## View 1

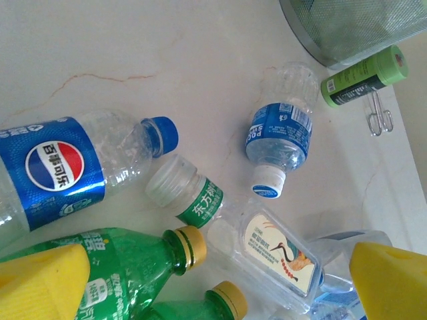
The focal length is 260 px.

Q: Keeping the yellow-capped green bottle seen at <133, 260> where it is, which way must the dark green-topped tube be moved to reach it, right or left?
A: Left
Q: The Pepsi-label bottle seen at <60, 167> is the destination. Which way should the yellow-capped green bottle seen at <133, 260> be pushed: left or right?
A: Left
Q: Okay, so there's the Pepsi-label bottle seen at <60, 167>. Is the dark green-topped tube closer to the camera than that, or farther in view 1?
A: Farther
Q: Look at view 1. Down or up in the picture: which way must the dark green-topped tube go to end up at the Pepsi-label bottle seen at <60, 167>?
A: Down
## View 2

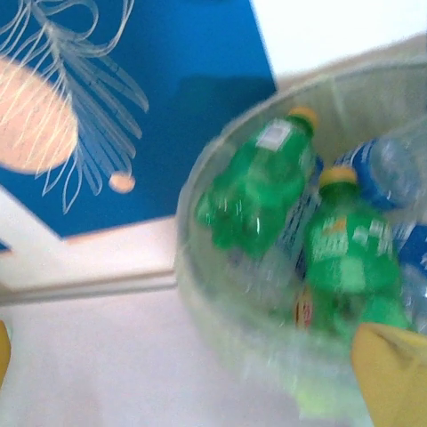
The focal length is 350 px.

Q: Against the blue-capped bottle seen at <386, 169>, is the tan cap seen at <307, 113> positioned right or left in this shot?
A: Left
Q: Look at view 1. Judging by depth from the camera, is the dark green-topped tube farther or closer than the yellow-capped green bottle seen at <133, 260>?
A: Farther
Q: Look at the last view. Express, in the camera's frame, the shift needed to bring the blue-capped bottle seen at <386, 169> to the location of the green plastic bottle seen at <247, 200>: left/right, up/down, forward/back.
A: Left: 12.3 cm / down: 2.7 cm / back: 3.8 cm
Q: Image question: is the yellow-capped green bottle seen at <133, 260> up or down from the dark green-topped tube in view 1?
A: Down
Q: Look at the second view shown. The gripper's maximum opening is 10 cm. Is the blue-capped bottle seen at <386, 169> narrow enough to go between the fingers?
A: Yes
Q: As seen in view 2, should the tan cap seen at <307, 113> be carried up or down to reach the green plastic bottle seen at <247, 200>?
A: Down
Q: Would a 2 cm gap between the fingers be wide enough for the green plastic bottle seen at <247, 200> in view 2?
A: No
